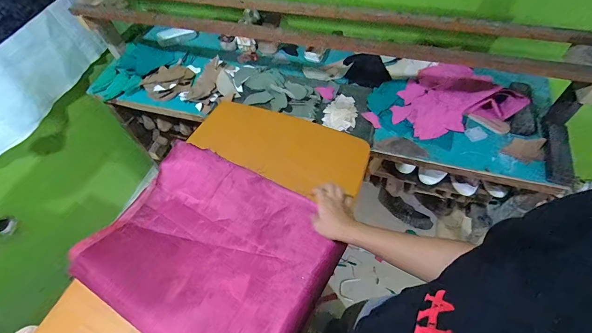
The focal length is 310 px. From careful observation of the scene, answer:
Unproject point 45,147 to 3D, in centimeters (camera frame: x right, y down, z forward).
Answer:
(-94.2, -7.3, 114.6)

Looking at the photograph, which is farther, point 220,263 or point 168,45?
point 168,45

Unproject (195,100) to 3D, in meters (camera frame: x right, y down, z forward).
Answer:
(-0.347, -0.229, 1.047)

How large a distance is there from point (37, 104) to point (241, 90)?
0.67m

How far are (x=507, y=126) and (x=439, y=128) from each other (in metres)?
0.19

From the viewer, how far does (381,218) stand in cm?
140.4

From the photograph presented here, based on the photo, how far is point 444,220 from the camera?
141.4cm

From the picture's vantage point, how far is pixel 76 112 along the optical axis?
119.4 centimetres

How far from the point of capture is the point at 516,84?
92.6 centimetres

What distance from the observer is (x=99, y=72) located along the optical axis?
1.19 metres

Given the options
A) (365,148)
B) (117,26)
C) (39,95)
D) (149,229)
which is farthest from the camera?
(117,26)

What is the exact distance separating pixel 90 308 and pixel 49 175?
0.84 m

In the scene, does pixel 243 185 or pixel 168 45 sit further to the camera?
pixel 168 45

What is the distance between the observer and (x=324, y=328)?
121.0 centimetres

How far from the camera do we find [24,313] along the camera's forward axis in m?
1.18

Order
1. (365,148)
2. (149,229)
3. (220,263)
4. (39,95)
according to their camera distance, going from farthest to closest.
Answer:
(39,95), (365,148), (149,229), (220,263)

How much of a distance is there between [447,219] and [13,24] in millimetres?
1745

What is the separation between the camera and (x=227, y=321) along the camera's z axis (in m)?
0.55

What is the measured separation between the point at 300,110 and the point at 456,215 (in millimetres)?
925

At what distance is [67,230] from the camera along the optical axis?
126.3 cm

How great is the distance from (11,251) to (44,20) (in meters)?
0.81

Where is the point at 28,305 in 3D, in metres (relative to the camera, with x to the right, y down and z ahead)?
(-1.029, 0.533, 1.178)

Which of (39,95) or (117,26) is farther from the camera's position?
(117,26)
